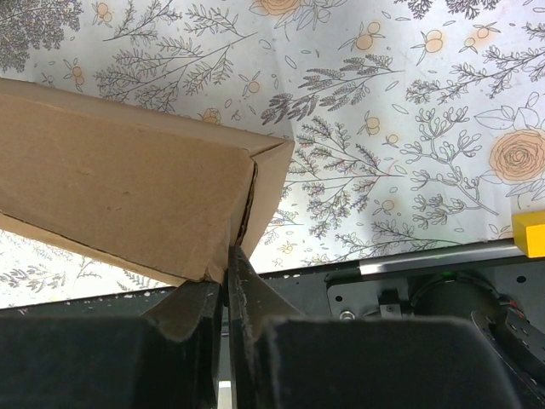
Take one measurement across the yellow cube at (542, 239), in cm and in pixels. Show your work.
True size ≈ 3.4 cm
Endpoints: (539, 211), (544, 257)
Size in the image = √((544 - 539)² + (257 - 211)²) = 46 px
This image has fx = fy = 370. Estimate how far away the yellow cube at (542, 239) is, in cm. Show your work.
Distance = focal length × true size / size in the image = 370 × 3.4 / 46 = 27.3 cm
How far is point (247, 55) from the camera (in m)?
0.297
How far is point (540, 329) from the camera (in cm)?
29.4
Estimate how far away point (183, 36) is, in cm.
30.6
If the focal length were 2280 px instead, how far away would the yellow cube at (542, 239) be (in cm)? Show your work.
Distance = focal length × true size / size in the image = 2280 × 3.4 / 46 = 168.5 cm
